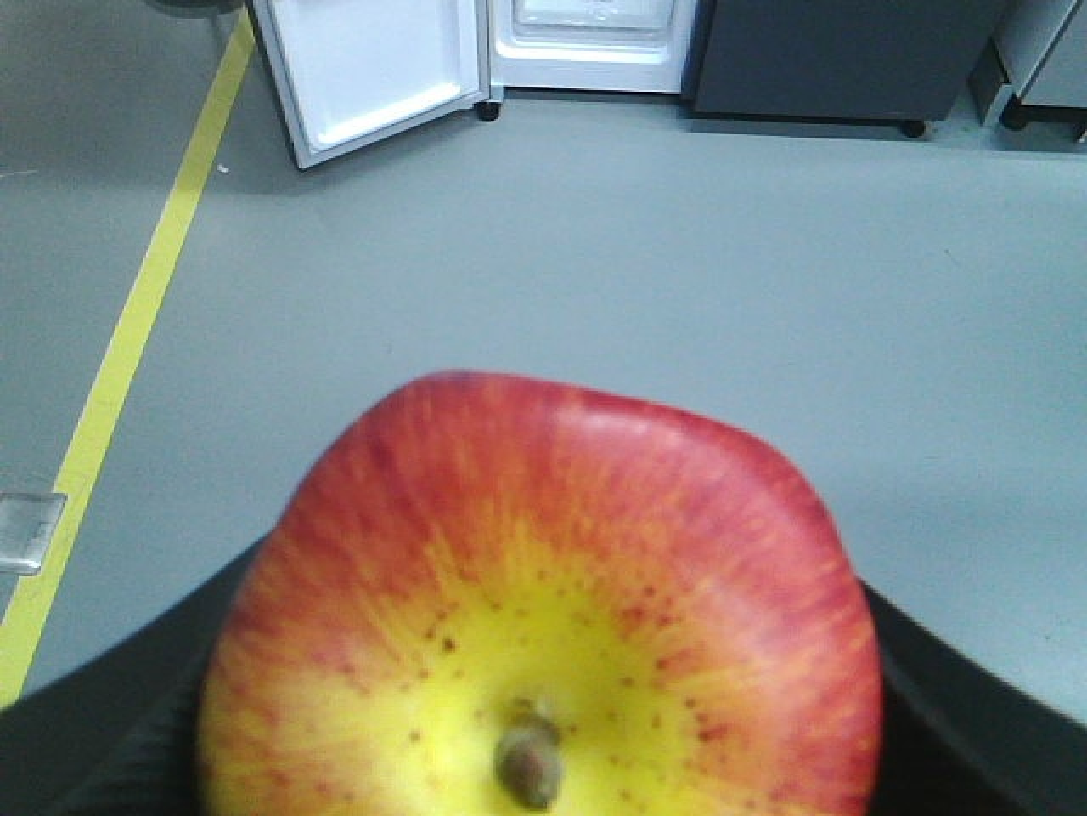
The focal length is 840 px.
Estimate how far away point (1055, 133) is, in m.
1.628
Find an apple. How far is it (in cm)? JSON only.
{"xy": [561, 599], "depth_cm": 8.6}
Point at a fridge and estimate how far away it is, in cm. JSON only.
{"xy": [364, 68], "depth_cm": 138.3}
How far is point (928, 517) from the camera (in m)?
1.171
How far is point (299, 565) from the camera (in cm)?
8.7
